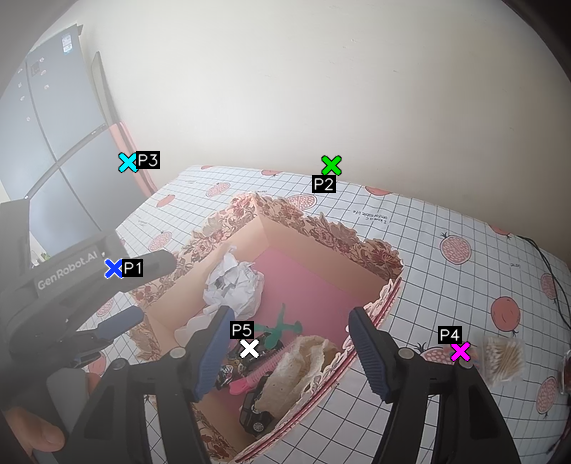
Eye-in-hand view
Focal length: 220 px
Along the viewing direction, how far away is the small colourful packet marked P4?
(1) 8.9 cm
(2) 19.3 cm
2
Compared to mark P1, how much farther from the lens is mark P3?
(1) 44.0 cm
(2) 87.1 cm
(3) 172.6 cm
2
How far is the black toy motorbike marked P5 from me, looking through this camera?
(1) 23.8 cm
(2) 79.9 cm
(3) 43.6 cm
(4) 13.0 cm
1
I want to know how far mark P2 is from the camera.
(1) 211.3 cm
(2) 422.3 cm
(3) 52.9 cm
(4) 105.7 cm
3
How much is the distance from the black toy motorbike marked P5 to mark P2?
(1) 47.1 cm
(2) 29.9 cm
1
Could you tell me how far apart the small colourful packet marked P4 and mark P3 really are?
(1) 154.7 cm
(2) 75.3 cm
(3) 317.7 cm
1
